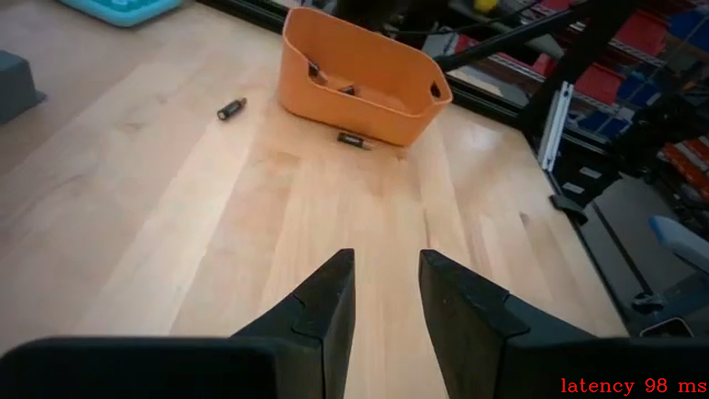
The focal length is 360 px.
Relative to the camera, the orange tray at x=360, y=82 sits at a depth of 524mm.
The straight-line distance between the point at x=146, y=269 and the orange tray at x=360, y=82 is 389mm.
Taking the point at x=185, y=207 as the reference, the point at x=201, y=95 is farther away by 105mm.
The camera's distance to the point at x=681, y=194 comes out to 2635mm.
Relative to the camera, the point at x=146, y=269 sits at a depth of 237mm.
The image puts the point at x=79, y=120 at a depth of 302mm.
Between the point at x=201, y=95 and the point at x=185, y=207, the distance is 163mm.
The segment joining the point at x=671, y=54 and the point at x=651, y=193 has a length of 1071mm.
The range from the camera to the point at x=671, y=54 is 2730mm.
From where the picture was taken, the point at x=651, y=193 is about 2770mm away.
